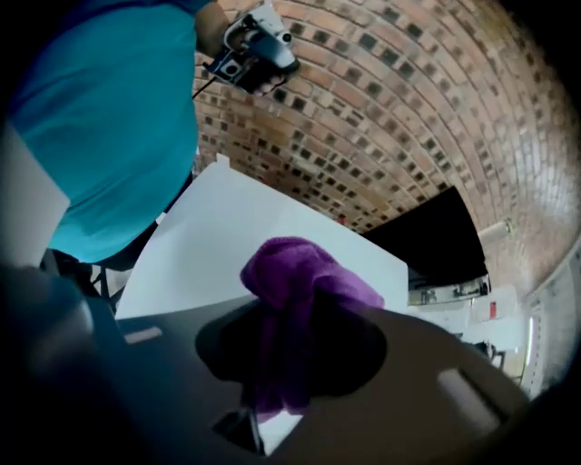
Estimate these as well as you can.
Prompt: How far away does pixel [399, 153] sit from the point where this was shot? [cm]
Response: Approximately 40.8 centimetres

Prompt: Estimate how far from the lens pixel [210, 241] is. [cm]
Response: Approximately 25.7 centimetres

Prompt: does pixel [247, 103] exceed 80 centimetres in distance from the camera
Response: No

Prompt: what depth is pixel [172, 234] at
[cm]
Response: Approximately 23.0 centimetres

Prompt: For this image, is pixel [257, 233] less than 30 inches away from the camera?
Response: Yes

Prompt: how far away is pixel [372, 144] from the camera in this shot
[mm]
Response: Approximately 434 millimetres

